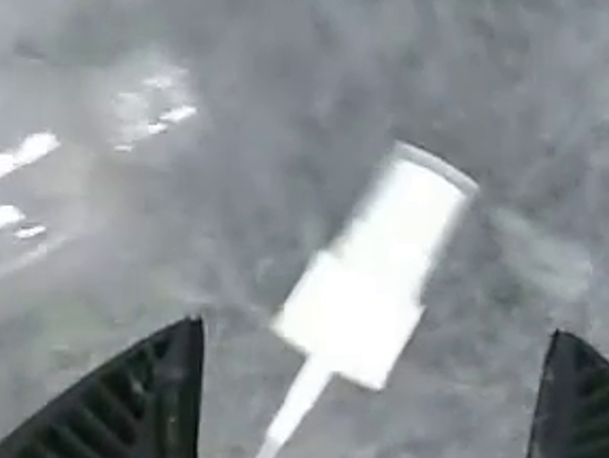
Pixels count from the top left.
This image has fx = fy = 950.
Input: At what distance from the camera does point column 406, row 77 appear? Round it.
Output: around 19 centimetres
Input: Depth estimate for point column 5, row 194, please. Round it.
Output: around 20 centimetres
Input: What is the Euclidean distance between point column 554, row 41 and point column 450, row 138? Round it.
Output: around 3 centimetres
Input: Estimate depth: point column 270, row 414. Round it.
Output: around 20 centimetres
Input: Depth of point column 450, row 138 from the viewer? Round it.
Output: around 19 centimetres
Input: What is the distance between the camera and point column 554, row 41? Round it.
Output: around 19 centimetres
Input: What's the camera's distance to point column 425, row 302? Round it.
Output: around 19 centimetres
